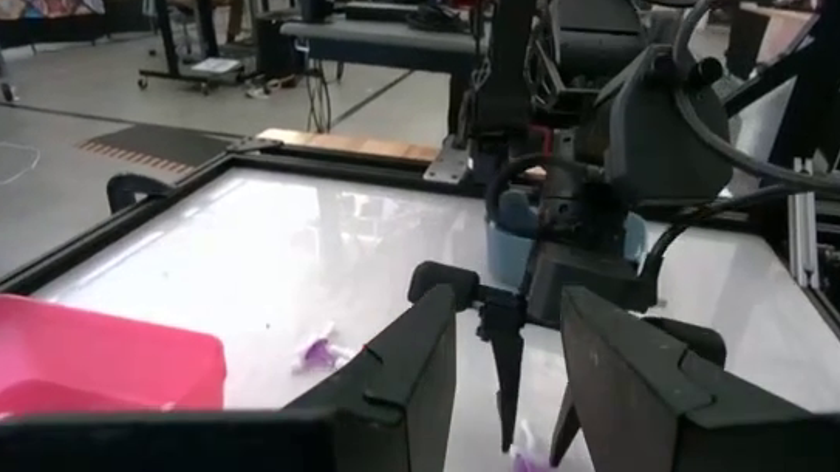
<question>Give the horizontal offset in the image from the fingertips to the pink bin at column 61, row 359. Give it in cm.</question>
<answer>left: 28.8</answer>
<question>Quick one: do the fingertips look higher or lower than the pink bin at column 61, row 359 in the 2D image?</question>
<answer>higher</answer>
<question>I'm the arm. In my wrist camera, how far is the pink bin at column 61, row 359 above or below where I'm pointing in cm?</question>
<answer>down: 15.1</answer>
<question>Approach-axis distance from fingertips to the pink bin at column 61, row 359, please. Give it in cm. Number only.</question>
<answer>18.9</answer>
